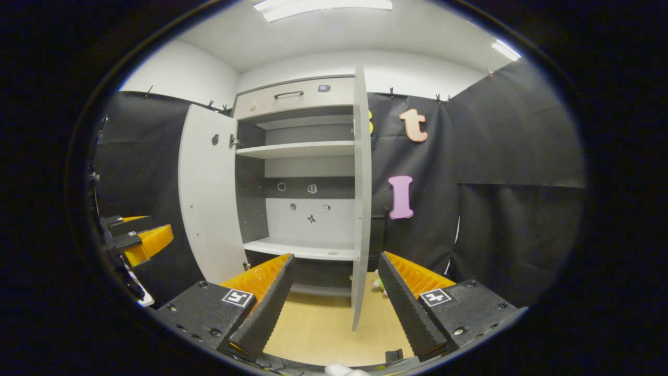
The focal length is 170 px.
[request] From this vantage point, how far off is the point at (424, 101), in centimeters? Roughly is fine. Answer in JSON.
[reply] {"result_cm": 101}
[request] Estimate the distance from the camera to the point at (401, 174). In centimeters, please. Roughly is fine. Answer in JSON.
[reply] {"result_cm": 106}
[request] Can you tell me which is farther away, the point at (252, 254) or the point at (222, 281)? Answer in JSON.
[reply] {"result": "point at (252, 254)"}
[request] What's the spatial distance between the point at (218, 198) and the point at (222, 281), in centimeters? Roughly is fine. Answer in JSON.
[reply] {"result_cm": 36}
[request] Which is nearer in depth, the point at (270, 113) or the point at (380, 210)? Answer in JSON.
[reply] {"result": "point at (270, 113)"}
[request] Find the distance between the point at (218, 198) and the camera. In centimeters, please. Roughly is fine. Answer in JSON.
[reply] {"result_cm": 50}
